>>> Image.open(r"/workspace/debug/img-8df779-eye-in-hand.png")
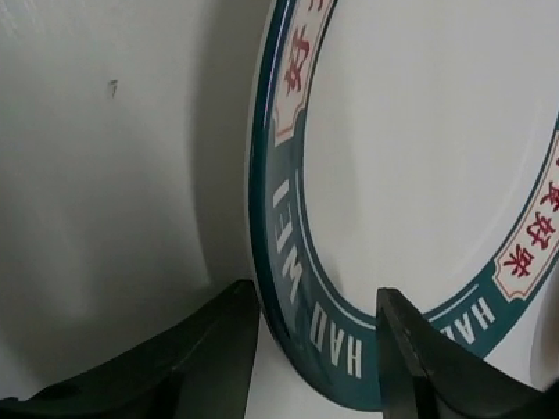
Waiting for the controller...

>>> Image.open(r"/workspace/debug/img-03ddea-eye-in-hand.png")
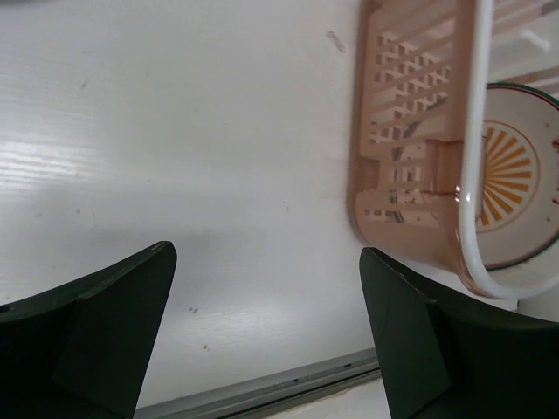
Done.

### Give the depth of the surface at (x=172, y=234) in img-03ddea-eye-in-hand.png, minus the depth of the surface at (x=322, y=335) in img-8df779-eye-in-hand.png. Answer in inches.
6.1 inches

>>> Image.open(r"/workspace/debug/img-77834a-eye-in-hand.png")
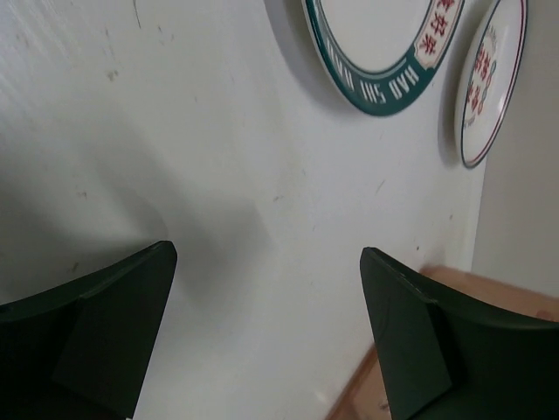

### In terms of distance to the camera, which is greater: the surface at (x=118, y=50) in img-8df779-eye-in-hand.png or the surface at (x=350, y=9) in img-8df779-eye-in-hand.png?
The surface at (x=350, y=9) in img-8df779-eye-in-hand.png

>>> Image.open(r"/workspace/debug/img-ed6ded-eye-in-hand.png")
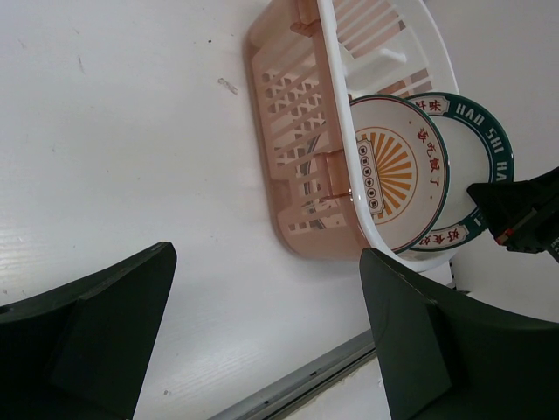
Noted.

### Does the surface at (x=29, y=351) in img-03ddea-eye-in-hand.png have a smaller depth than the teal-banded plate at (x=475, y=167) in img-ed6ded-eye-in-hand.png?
Yes

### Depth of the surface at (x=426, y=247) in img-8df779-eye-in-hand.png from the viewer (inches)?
7.8 inches

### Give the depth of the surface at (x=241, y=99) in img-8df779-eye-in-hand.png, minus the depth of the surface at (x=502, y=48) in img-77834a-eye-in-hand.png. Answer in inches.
-11.1 inches

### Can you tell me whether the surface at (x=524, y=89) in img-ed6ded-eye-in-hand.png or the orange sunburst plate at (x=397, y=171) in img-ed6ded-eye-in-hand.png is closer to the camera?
The orange sunburst plate at (x=397, y=171) in img-ed6ded-eye-in-hand.png

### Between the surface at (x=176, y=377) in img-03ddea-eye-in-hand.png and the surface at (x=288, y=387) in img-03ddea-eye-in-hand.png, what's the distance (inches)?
5.5 inches

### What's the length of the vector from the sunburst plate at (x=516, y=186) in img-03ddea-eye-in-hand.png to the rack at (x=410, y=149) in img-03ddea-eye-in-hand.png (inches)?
4.7 inches

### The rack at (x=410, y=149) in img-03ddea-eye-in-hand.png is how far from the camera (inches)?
12.8 inches

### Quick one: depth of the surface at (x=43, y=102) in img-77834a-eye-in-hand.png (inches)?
4.2 inches

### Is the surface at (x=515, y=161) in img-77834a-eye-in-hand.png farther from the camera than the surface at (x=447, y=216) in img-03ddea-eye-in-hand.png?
Yes

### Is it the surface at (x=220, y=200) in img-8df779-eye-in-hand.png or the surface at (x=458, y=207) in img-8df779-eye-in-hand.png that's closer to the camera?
The surface at (x=220, y=200) in img-8df779-eye-in-hand.png

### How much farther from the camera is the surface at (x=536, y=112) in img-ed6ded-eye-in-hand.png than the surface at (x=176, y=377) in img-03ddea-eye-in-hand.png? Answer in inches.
15.5 inches

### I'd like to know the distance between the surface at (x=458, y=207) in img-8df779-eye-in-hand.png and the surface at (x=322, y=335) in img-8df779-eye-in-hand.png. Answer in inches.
3.3 inches

